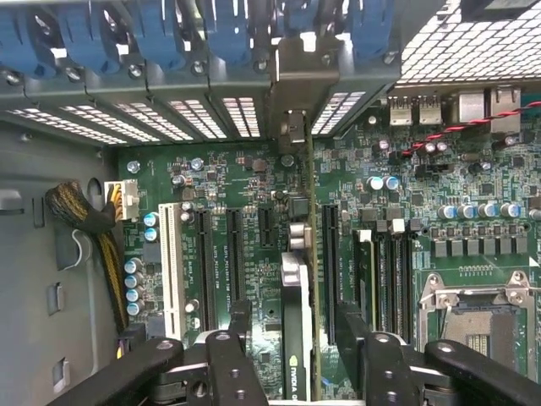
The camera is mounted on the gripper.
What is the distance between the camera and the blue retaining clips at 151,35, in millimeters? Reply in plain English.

The blue retaining clips at 151,35 has a depth from the camera of 93 mm.

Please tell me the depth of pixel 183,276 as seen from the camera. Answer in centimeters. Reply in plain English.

Relative to the camera, pixel 183,276 sits at a depth of 21.8 cm.

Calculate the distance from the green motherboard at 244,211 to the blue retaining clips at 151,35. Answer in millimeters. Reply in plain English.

The straight-line distance between the green motherboard at 244,211 and the blue retaining clips at 151,35 is 136 mm.

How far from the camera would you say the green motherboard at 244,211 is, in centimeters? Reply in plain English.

The camera sees the green motherboard at 244,211 at a depth of 21.7 cm.

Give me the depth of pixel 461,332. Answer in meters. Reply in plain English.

In this image, the depth of pixel 461,332 is roughly 0.217 m.

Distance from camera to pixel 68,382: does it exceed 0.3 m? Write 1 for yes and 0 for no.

0

